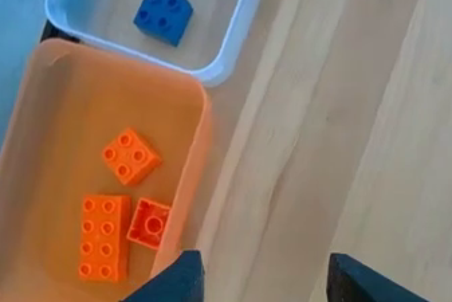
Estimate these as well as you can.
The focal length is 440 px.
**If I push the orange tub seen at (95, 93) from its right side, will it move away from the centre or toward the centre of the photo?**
Away from the centre.

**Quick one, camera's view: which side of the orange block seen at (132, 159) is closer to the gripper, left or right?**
Right.

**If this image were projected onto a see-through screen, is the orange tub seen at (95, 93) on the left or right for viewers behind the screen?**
Right.

